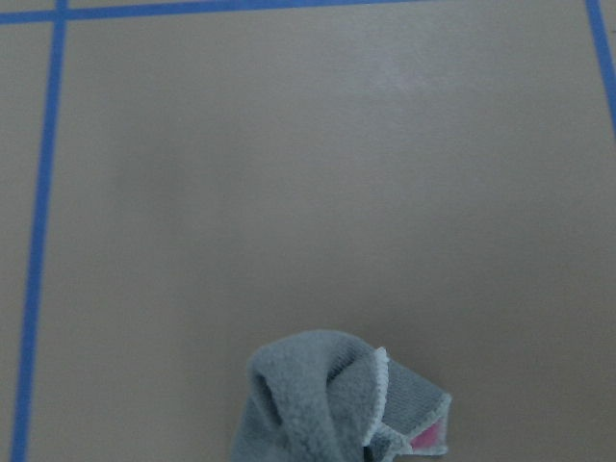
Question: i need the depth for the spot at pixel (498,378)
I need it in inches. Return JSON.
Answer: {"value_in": 10.5}

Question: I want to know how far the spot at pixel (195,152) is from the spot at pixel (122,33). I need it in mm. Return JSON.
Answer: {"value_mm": 112}

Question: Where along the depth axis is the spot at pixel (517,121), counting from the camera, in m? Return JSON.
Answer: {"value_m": 0.303}

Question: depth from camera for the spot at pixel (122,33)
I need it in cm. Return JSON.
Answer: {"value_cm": 32.7}

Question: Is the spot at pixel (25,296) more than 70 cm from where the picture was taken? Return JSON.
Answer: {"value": false}

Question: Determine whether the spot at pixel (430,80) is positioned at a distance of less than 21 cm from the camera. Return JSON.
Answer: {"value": false}

